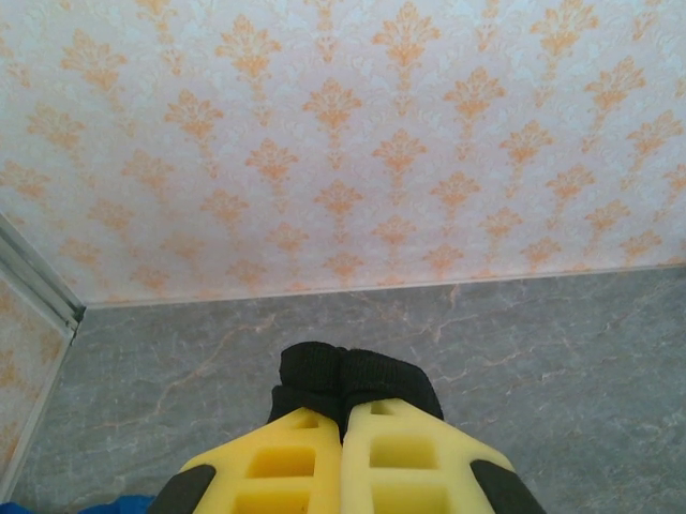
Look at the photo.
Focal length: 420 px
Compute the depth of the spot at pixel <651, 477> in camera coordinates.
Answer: Around 17.4 in.
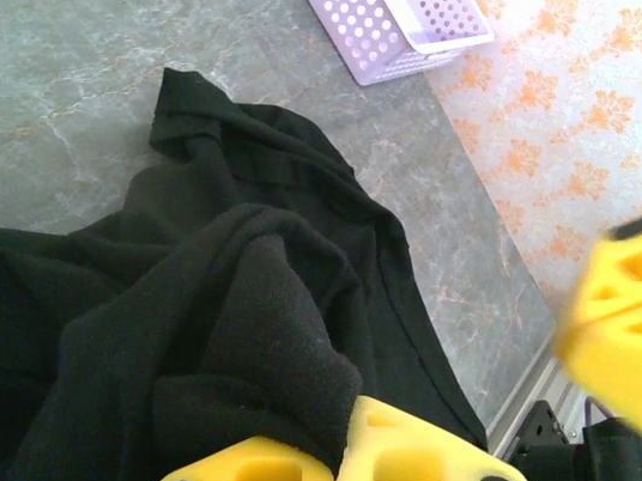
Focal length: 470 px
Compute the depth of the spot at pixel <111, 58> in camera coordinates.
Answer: Around 13.4 in.
